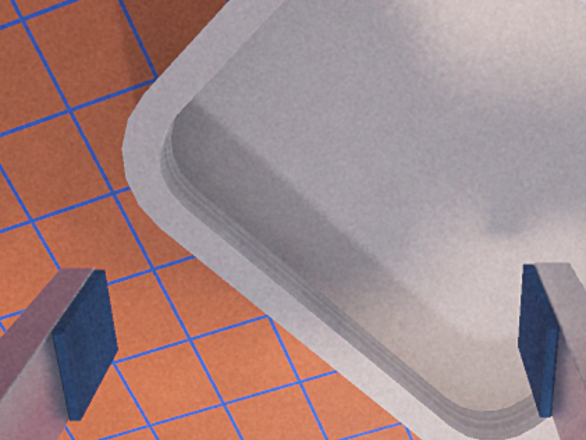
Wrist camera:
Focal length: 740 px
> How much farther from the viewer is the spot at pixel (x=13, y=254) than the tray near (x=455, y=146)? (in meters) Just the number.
0.022
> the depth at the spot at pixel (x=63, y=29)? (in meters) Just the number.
0.140
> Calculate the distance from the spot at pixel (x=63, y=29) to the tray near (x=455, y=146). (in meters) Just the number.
0.077
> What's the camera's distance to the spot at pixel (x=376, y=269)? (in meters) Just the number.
0.153
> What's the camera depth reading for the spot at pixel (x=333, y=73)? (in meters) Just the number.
0.135
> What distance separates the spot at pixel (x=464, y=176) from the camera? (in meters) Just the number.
0.142
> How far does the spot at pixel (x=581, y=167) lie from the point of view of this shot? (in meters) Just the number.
0.139
